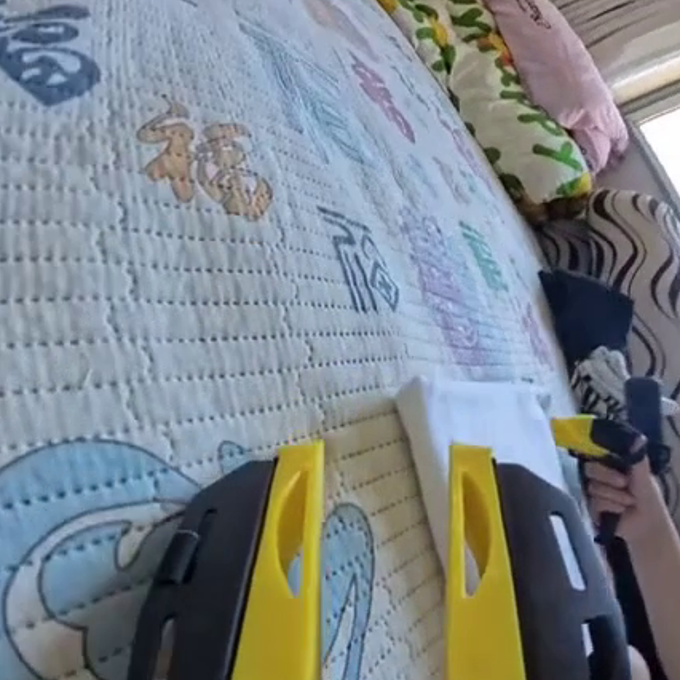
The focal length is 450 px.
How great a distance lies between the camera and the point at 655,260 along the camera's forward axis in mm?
1156

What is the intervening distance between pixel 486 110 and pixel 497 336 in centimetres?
112.3

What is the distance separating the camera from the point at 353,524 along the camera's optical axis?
17.7 centimetres

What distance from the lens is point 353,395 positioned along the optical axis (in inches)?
8.28

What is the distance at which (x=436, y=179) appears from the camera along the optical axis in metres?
0.550

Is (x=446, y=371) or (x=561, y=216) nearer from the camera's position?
(x=446, y=371)

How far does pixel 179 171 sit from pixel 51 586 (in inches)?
6.49

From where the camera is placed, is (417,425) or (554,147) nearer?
(417,425)

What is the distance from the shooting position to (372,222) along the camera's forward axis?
1.019 feet

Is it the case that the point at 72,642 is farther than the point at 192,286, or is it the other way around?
the point at 192,286

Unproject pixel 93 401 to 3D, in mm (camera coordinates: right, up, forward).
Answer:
(-72, -15, 120)

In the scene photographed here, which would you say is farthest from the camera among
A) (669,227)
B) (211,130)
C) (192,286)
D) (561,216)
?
(561,216)

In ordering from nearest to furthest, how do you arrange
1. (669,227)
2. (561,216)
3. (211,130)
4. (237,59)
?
(211,130), (237,59), (669,227), (561,216)

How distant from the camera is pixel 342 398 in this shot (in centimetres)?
20.5

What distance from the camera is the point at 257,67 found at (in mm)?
293

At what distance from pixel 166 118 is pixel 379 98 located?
40.3 centimetres

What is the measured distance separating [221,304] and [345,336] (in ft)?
0.235

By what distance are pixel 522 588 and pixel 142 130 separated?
216mm

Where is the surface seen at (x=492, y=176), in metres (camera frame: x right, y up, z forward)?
(0.390, 0.447, 1.123)

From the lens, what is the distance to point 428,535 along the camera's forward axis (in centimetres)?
21.1

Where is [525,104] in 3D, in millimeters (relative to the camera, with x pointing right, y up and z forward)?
(582, 804, 1318)

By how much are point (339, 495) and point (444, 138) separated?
72.1 centimetres

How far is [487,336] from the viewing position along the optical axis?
16.88 inches
